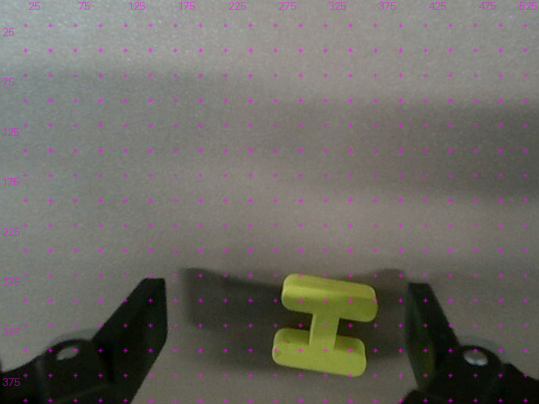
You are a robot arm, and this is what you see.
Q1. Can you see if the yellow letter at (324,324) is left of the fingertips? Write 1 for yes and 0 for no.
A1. 0

